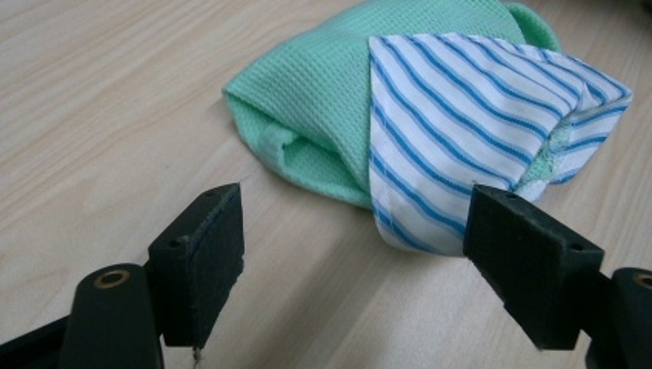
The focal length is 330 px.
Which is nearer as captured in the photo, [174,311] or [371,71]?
[174,311]

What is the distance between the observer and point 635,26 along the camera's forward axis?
226mm

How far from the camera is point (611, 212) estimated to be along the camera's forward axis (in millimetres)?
166

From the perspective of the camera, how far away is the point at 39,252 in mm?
124

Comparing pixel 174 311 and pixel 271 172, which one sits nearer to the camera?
pixel 174 311

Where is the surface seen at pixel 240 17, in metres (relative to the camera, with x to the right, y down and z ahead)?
(-0.047, -0.091, 0.182)

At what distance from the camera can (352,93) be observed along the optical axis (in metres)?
0.135

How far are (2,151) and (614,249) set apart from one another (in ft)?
0.903

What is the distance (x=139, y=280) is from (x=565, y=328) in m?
0.087

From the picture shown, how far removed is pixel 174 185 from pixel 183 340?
86mm

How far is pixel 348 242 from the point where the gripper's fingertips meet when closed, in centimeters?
3.3

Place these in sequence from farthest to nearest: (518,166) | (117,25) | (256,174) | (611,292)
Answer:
(117,25)
(256,174)
(518,166)
(611,292)

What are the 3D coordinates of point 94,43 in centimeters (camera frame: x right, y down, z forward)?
(-11.4, -6.9, 16.2)

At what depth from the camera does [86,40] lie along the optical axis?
0.162 meters

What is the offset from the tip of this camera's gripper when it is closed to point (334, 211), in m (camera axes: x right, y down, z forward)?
(-0.006, 0.004, 0.033)

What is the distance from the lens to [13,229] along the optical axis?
0.414 ft

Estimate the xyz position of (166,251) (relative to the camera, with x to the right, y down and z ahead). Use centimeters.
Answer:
(-3.1, 1.3, 6.5)

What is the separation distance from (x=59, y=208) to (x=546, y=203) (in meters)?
0.216

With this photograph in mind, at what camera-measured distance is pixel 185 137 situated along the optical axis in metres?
0.150

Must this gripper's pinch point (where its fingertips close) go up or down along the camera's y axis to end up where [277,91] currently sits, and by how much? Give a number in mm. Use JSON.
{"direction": "up", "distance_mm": 46}

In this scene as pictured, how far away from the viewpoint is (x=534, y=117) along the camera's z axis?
0.440 ft

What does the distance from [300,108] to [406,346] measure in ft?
0.338

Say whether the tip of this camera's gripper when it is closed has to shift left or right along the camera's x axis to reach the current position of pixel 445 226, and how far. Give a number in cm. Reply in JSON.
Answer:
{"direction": "right", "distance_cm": 3.3}

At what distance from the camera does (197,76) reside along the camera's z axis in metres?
0.163

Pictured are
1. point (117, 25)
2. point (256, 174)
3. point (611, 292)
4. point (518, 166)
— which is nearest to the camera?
point (611, 292)

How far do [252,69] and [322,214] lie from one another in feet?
0.222

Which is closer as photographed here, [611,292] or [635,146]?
[611,292]
